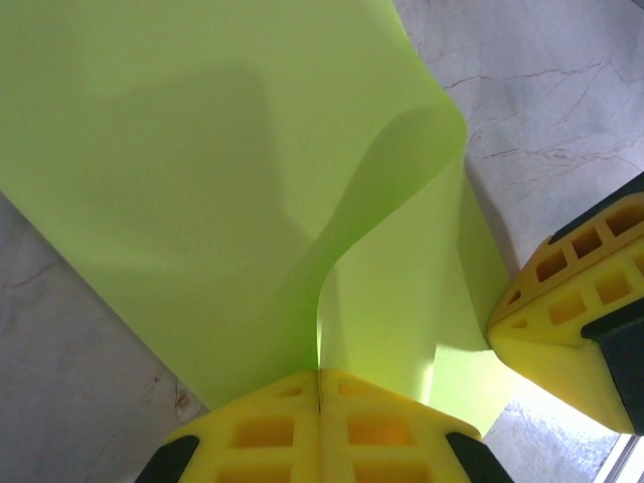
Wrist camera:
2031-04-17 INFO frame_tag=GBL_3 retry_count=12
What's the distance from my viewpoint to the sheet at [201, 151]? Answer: about 8.0 cm
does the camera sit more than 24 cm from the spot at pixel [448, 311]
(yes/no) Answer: no
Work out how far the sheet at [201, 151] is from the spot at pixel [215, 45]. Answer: about 2.2 cm
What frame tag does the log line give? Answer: GBL_3
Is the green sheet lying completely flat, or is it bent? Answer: Bent, with a curled fold
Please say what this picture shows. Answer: It shows a green sheet curling up by a pair of yellow gripper fingers on a pale marbled surface, with another yellow and dark piece at the right.
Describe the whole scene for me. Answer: A bright green sheet, probably paper, lies on a pale, marbled surface with reddish veins. Yellow gripper fingers with dark parts meet at the bottom edge, where the sheet curls up. Another yellow and dark piece with rectangular openings reaches in from the right.
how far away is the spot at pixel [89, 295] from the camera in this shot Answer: about 7.2 cm
